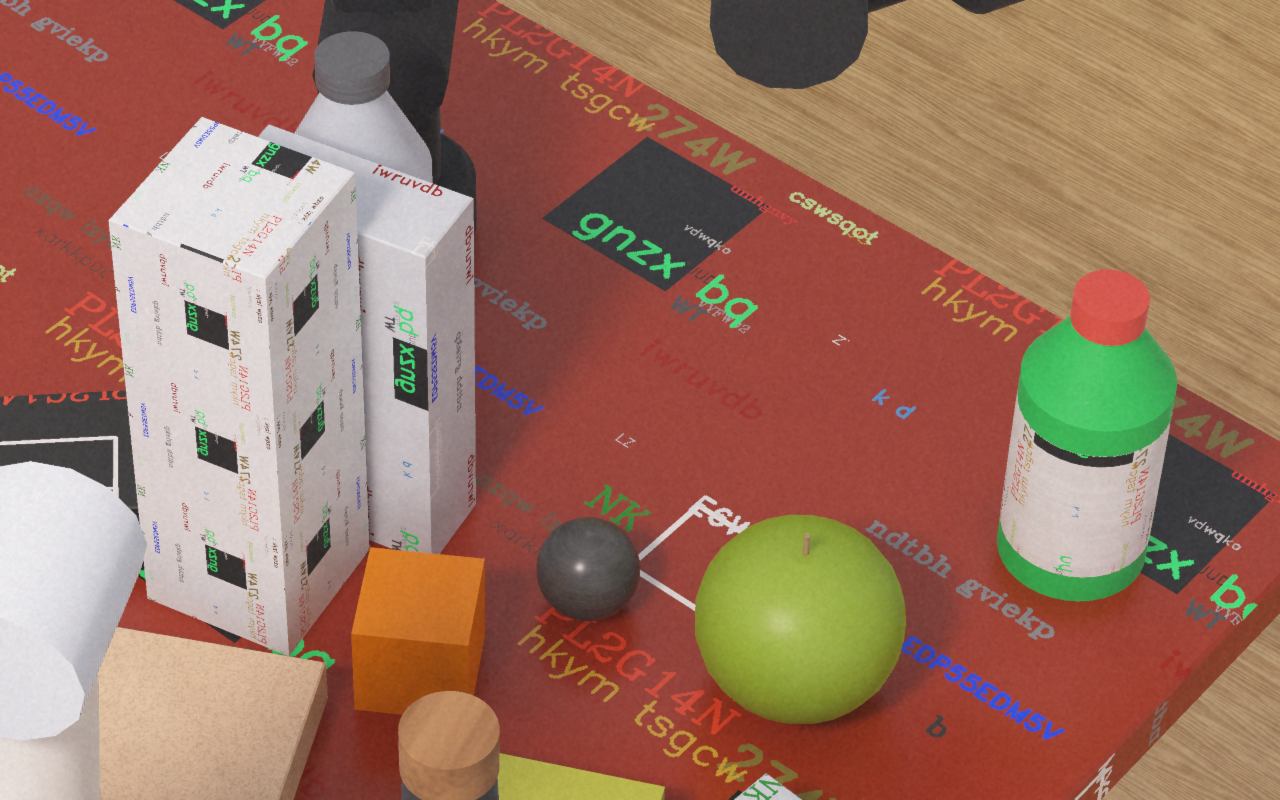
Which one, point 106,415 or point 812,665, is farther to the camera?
point 106,415

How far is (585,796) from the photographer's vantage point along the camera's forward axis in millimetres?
1426

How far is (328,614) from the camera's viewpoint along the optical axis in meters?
1.524

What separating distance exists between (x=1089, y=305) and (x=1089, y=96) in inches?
67.77

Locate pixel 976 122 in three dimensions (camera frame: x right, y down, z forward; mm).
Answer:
(284, -234, 3121)

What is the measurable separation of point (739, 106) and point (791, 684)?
1723mm

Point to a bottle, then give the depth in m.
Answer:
(1087, 445), 1.474 m

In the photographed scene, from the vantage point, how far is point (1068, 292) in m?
2.977

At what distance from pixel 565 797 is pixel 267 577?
0.154m

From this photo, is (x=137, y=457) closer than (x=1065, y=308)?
Yes

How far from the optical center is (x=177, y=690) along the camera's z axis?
57.57 inches

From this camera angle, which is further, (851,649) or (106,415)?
(106,415)

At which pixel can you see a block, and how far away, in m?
[416,628], 1.458 m

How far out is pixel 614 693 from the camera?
149.8cm

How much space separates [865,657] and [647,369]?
0.233 m

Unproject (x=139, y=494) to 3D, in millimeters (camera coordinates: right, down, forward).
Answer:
(-200, 38, 1481)

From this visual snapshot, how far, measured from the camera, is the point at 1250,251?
301.7 cm

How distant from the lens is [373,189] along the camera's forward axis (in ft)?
4.740

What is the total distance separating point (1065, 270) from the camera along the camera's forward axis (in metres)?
2.995
